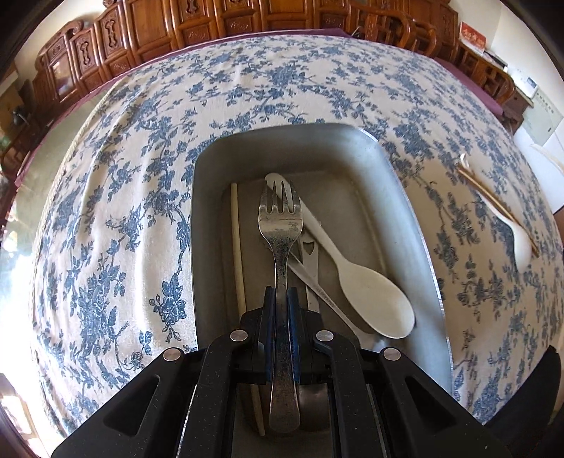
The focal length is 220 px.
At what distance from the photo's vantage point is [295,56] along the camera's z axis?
0.971 ft

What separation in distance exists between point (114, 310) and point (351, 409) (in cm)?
18.9

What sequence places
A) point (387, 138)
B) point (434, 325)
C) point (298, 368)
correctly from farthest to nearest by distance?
1. point (387, 138)
2. point (434, 325)
3. point (298, 368)

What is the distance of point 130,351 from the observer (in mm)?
125

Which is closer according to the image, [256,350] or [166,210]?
[256,350]

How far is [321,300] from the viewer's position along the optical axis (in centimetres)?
13.9

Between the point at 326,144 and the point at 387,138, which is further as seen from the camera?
the point at 387,138

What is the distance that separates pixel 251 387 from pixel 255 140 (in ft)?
0.547

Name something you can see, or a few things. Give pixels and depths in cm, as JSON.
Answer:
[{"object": "tarnished steel fork", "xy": [281, 225], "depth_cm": 12.9}, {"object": "grey metal tray", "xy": [208, 225], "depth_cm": 13.0}, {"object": "white spoon", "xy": [366, 282], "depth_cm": 13.3}]

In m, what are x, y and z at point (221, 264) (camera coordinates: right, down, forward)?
(-0.041, 0.017, 0.144)

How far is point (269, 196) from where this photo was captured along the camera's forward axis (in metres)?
0.146

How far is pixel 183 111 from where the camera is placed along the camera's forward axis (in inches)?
9.12

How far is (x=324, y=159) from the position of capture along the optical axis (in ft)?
0.539

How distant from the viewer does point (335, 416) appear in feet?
0.152

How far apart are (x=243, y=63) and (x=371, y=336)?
0.432 meters

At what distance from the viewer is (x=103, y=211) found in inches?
6.95

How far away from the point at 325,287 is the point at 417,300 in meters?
0.063

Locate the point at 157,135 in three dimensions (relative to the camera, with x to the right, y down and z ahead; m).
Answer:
(-0.155, -0.130, 0.216)
